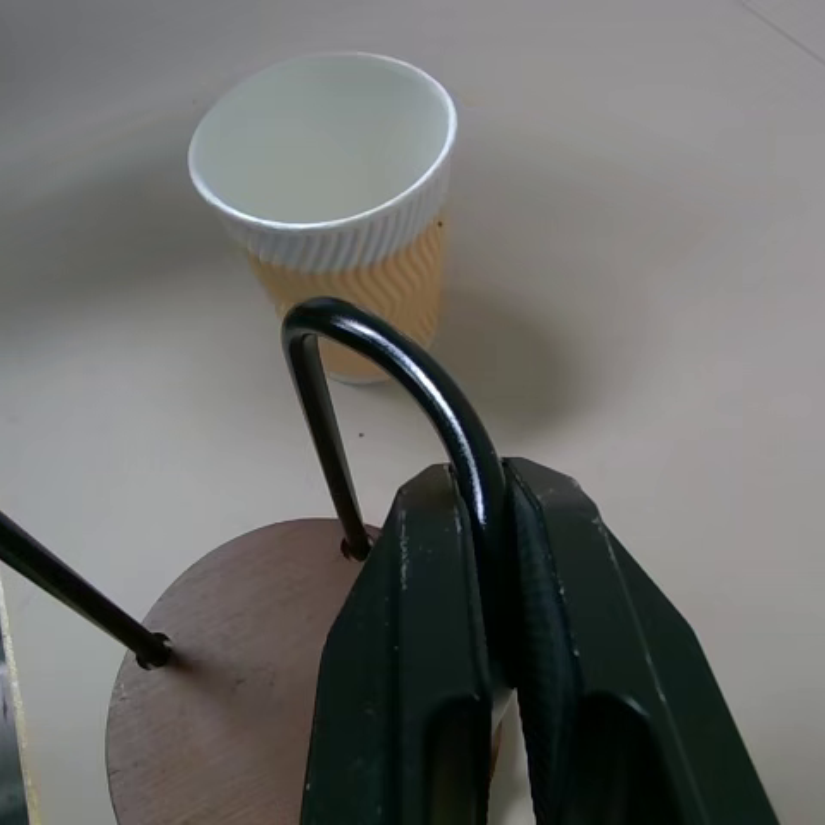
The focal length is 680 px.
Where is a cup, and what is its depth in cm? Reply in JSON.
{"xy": [318, 162], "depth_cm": 22.1}
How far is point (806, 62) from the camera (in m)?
0.30
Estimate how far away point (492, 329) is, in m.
0.25
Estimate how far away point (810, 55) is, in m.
0.31
